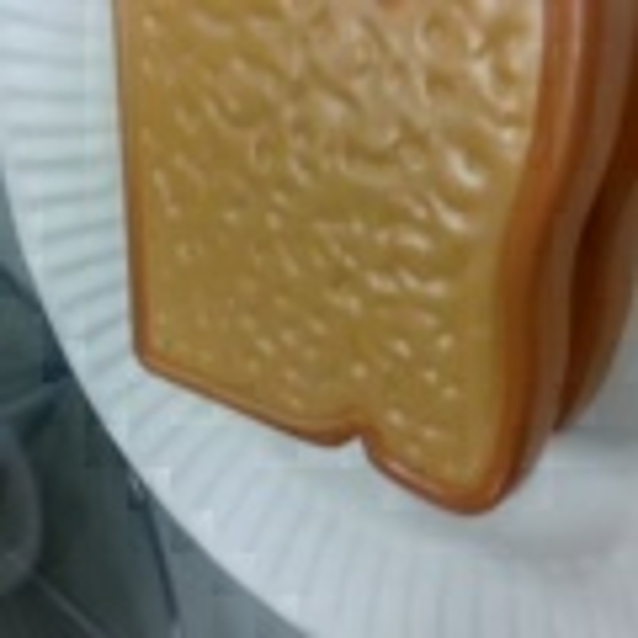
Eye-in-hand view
Input: The top bread at (x=332, y=225) — depth? Use a full sentence.
Output: The camera depth at the top bread at (x=332, y=225) is 11.9 centimetres.
Input: How far into the scene is the surface at (x=475, y=470), counting from the camera? Use a full sentence.
Output: Relative to the camera, the surface at (x=475, y=470) sits at a depth of 11.7 centimetres.
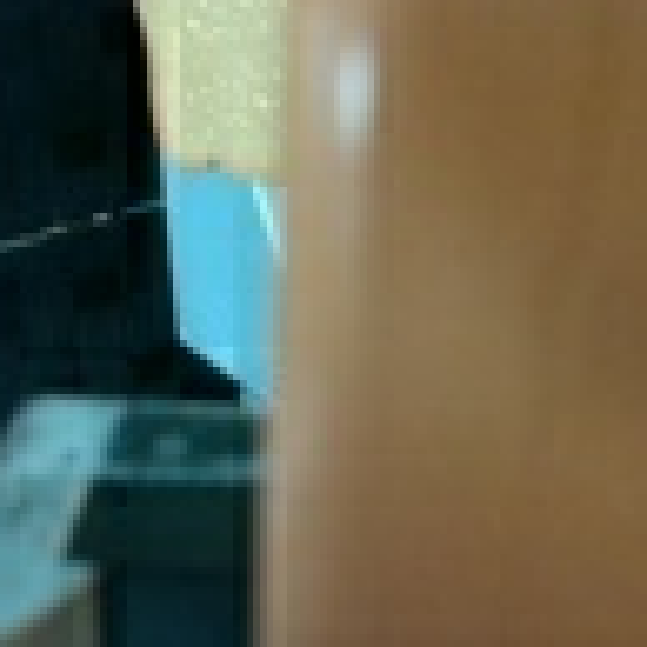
Input: The surface at (x=143, y=110) — depth? Use a full sentence.
Output: The camera depth at the surface at (x=143, y=110) is 68.9 centimetres.
Input: How far into the scene is the surface at (x=50, y=390), counting from the camera? Use a full sentence.
Output: Relative to the camera, the surface at (x=50, y=390) sits at a depth of 73.0 centimetres.
